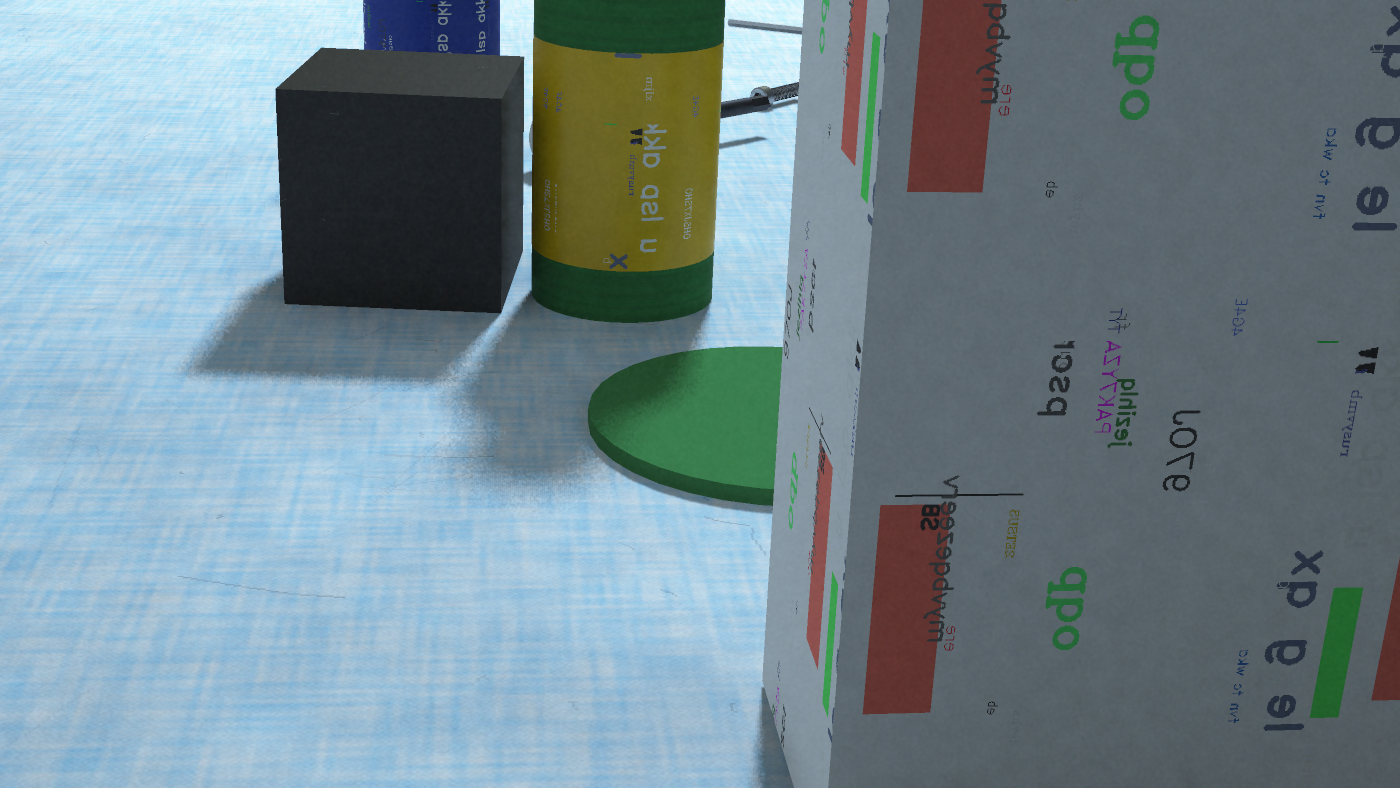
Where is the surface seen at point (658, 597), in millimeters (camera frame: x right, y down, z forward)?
(-8, 40, 356)

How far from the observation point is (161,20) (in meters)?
0.913

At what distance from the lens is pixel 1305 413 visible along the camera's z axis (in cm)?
25.3

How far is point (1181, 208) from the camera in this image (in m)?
0.240

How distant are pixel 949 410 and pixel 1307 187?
0.055 m

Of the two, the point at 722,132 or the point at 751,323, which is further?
the point at 722,132

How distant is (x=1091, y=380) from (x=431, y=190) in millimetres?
287

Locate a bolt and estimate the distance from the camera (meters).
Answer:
(777, 92), 0.781 meters

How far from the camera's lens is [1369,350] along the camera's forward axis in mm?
251

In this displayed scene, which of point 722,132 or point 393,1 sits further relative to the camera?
point 722,132

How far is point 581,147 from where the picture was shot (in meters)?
0.493

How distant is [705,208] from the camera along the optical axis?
0.511 meters

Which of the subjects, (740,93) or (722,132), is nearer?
(722,132)

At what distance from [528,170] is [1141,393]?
0.439m

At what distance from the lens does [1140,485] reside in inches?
10.00

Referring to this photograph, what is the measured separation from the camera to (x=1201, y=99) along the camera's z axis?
0.770ft

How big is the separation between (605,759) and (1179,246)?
5.02 inches

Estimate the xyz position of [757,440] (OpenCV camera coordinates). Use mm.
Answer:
(13, 11, 422)
